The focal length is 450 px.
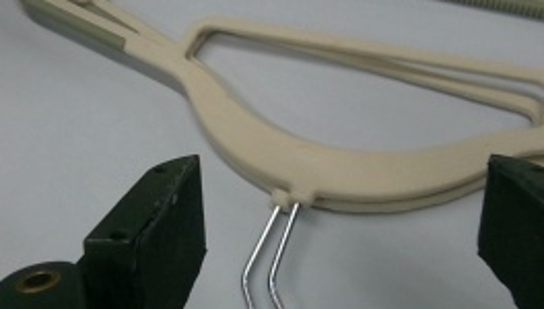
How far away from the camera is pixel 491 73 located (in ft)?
0.553

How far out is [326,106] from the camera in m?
0.176

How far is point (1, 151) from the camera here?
0.193 meters

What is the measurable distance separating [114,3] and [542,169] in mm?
216

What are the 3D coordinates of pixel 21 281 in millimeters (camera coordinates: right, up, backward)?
(-37, -19, -68)

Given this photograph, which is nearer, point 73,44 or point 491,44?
point 491,44

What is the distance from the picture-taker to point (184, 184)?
0.089 meters

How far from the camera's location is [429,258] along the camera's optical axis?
137 millimetres

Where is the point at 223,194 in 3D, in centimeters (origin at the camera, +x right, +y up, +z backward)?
(-1.7, -1.4, -16.4)

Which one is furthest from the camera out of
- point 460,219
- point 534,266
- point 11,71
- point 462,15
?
point 11,71

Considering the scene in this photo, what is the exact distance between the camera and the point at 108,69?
209 mm

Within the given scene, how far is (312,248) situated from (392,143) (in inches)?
1.93

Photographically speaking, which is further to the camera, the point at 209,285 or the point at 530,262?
the point at 209,285

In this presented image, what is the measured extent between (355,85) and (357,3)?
0.162 feet

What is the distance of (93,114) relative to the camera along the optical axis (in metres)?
0.196

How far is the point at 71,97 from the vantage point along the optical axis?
204 mm

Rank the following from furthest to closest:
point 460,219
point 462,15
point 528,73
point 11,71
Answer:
1. point 11,71
2. point 462,15
3. point 528,73
4. point 460,219

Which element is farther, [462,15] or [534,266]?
[462,15]

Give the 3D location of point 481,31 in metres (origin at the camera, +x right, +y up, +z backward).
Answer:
(0.088, 0.052, -0.182)

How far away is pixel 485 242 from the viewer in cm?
9.4

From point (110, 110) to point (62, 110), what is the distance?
22 mm

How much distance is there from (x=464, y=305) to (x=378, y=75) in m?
0.094
